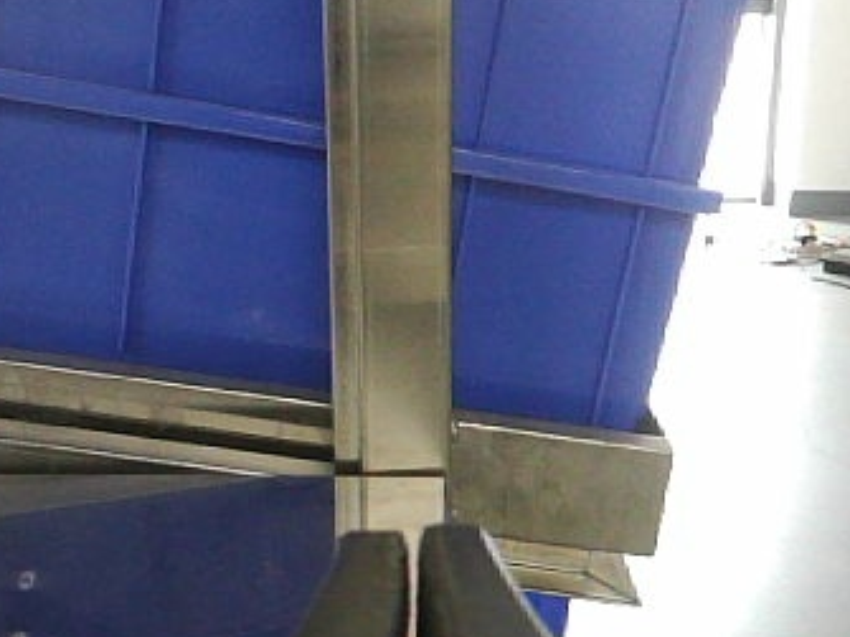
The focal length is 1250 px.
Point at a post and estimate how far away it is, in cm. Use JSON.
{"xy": [392, 92], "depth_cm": 61.3}
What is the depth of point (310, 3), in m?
0.691
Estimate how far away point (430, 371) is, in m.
0.649
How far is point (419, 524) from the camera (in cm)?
65.1
